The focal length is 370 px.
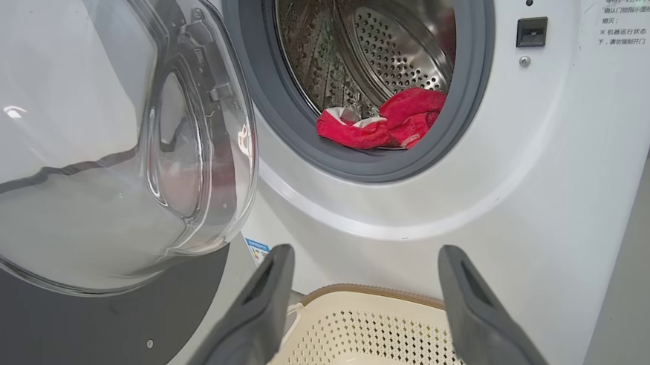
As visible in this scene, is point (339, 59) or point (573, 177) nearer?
point (573, 177)

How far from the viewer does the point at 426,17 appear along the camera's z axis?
2.284 feet

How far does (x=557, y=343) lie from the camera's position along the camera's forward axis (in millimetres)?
398

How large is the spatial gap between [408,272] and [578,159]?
26.5 cm

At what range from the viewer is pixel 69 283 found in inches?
10.37

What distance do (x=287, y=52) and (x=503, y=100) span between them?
1.141 ft

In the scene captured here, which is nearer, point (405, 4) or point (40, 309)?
point (40, 309)

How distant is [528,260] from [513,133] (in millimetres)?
140

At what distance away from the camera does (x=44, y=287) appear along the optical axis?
250 millimetres

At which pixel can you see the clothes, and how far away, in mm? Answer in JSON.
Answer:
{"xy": [385, 125], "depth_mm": 513}

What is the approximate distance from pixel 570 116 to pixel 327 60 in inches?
22.15

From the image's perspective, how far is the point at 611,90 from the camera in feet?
0.86

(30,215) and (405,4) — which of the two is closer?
(30,215)

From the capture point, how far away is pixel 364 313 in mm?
549

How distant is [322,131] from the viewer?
1.759 feet

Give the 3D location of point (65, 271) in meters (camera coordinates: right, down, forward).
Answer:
(-0.180, 0.062, 0.257)

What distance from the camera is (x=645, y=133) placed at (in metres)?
0.26

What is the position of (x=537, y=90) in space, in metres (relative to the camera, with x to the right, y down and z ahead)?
(0.181, -0.079, 0.309)
